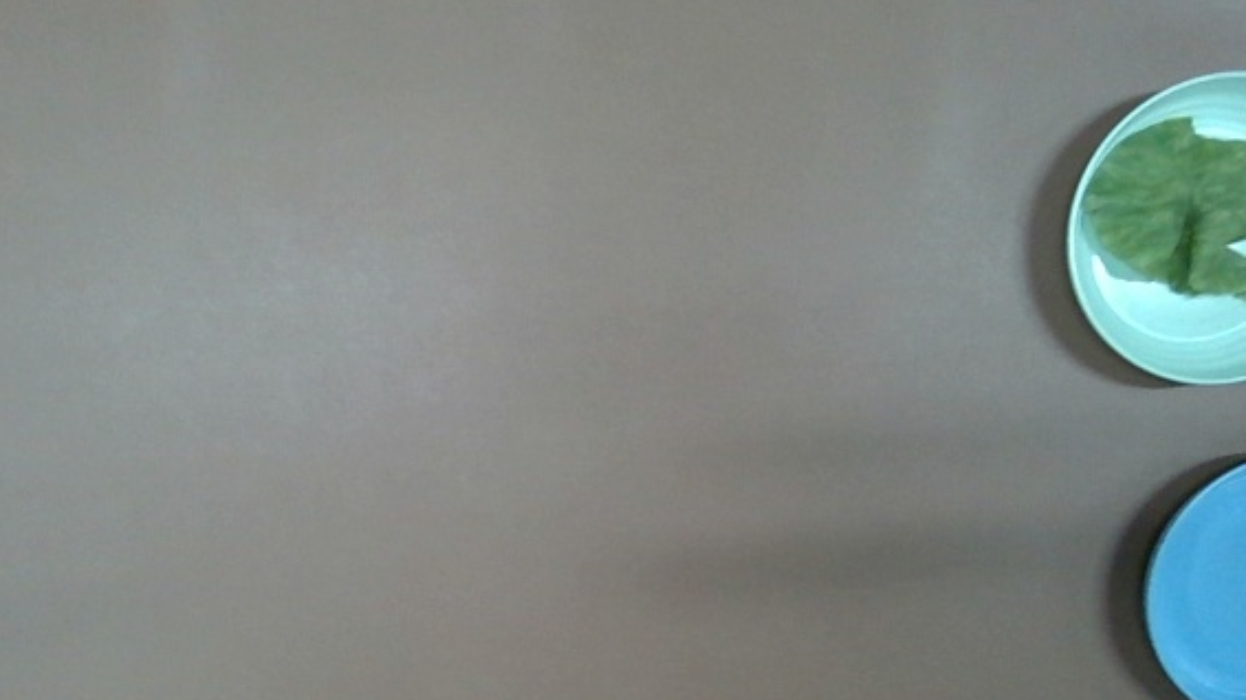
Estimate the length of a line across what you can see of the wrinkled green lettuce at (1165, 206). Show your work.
Real size ≈ 10.3 cm
Opposite edges: (1165, 122), (1165, 282)
Apparent size = 282 - 122 = 160 px
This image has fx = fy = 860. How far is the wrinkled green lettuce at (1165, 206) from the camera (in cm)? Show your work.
Depth = focal length × real size / apparent size = 860 × 10.3 / 160 = 55.4 cm
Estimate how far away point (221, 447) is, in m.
0.60
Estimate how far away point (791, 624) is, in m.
0.61
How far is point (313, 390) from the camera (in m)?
0.60
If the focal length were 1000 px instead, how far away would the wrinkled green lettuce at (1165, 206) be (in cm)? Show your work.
Depth = focal length × real size / apparent size = 1000 × 10.3 / 160 = 64.4 cm
